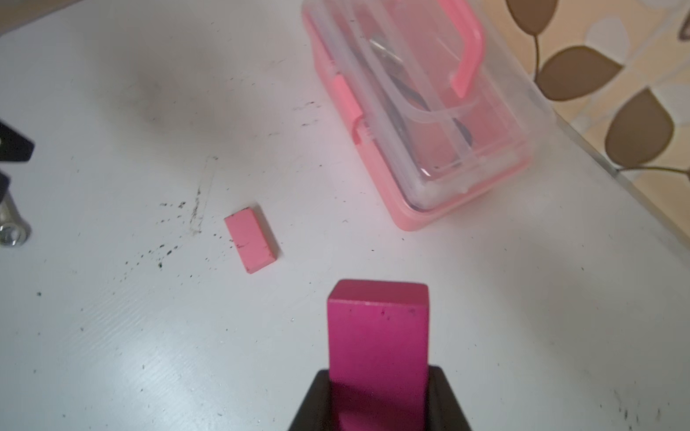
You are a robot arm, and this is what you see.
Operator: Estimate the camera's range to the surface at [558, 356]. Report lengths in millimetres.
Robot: 299 millimetres.
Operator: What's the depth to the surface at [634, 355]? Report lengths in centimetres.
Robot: It's about 29.9 centimetres away.
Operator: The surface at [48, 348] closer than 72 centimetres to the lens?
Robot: Yes
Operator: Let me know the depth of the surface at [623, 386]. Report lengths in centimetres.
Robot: Approximately 28.9 centimetres.
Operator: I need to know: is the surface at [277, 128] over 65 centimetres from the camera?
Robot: No
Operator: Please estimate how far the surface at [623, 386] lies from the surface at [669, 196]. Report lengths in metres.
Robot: ~0.245 metres
